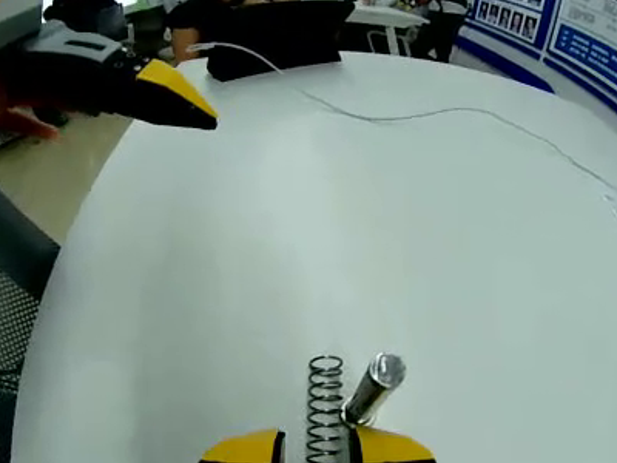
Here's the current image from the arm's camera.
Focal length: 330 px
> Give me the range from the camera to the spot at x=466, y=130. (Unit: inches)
13.9 in.
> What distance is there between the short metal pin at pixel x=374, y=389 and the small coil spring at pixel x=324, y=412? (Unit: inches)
2.1 in.
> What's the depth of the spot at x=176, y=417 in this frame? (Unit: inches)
4.8 in.
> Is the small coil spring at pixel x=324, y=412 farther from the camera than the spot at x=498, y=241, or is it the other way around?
The spot at x=498, y=241.
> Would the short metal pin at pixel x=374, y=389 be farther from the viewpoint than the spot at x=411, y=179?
No.
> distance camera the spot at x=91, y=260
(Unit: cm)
19.0 cm.
